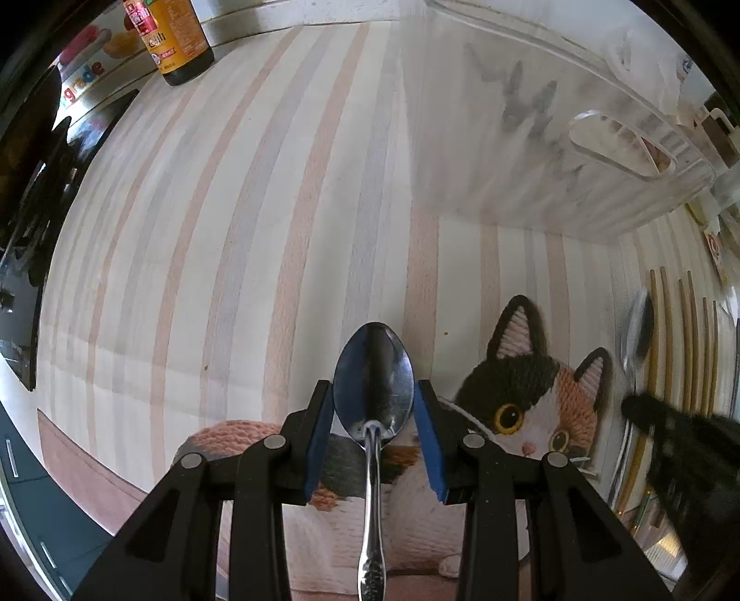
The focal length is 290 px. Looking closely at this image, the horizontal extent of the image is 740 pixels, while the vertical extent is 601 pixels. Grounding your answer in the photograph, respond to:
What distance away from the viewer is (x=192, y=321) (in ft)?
0.442

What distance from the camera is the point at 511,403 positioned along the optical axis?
13.0 centimetres

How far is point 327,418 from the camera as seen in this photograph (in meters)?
0.100

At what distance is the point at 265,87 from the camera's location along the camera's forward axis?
171mm

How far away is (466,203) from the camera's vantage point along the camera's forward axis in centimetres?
14.9

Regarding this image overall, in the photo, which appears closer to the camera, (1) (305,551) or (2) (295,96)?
(1) (305,551)

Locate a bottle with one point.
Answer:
(173,36)

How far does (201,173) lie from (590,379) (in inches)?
11.36

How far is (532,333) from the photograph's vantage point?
139 millimetres

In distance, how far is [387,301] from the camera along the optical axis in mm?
139

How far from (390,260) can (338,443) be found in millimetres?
93

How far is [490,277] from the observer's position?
0.472 ft

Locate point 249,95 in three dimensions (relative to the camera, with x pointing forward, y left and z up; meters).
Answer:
(0.169, 0.103, 0.180)

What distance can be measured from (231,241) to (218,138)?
97 mm

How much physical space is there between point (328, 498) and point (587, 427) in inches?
6.04

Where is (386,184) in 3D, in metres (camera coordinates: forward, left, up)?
(0.152, -0.008, 0.073)

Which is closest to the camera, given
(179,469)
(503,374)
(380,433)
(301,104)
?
(179,469)

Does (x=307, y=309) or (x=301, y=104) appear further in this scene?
(x=301, y=104)
